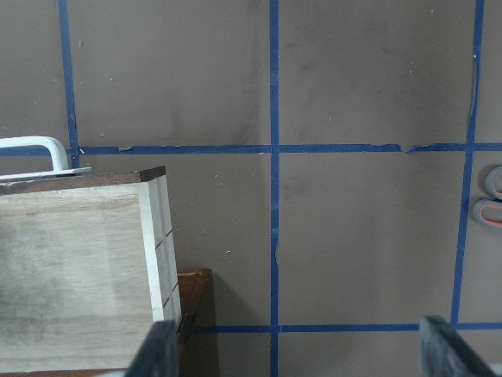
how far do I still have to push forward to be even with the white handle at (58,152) 18.0cm
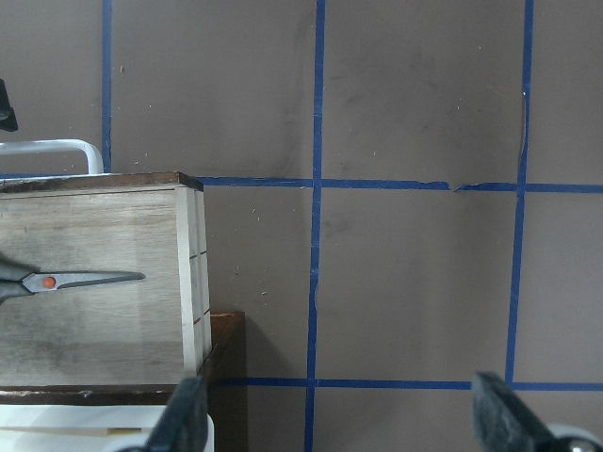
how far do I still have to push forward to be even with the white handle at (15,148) 20.6cm
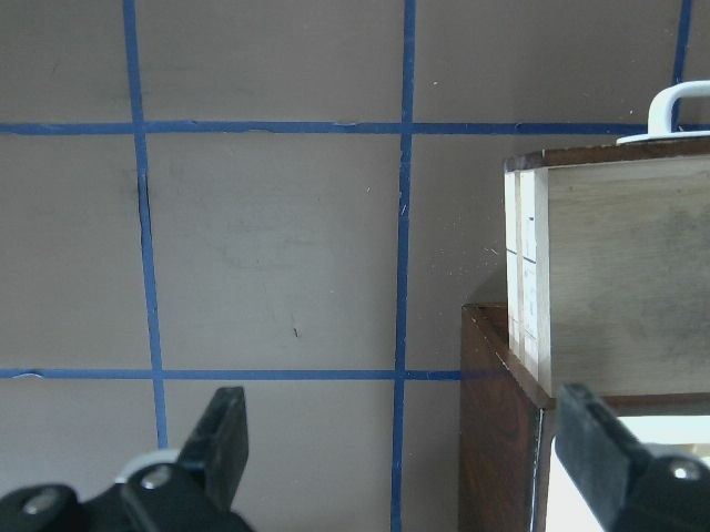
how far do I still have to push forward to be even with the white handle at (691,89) 18.5cm
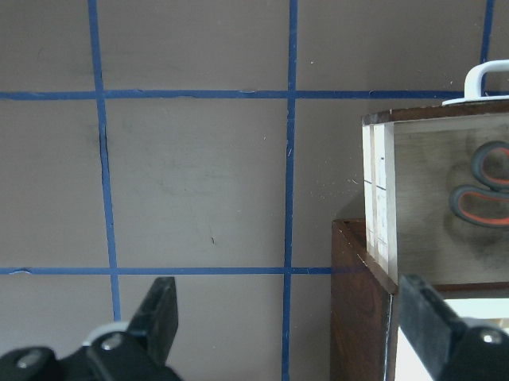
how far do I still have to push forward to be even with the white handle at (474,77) 18.6cm
